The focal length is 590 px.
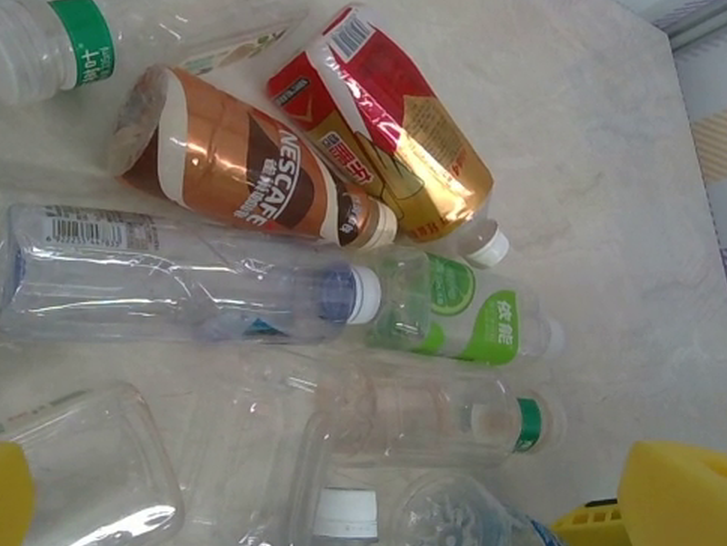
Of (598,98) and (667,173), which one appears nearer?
(598,98)

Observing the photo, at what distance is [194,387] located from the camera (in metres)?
0.284

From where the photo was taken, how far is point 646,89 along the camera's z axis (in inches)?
27.90

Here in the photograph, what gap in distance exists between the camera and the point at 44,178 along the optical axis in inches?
10.18

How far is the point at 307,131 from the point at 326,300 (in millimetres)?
111

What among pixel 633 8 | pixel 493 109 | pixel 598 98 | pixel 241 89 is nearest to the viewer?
pixel 241 89

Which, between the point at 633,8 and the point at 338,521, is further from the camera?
the point at 633,8

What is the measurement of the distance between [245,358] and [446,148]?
164 mm

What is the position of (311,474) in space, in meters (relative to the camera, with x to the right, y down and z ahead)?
(-0.028, 0.106, 0.315)

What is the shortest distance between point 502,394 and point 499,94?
0.914 feet

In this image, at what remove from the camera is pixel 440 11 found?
485 millimetres

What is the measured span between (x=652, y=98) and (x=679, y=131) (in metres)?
0.062

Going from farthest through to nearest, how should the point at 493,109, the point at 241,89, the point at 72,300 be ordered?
the point at 493,109 → the point at 241,89 → the point at 72,300

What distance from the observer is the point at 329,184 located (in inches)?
12.04

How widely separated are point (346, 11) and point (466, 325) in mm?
184

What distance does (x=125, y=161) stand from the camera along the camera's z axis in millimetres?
247

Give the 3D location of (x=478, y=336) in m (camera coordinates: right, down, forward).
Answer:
(0.064, 0.035, 0.338)

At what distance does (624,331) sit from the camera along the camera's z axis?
0.549 meters

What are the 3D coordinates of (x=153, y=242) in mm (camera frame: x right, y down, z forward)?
(-84, -12, 232)

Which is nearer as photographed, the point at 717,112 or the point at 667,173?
the point at 667,173

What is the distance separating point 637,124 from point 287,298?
55.1 centimetres

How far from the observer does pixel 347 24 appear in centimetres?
31.3

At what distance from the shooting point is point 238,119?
0.259m
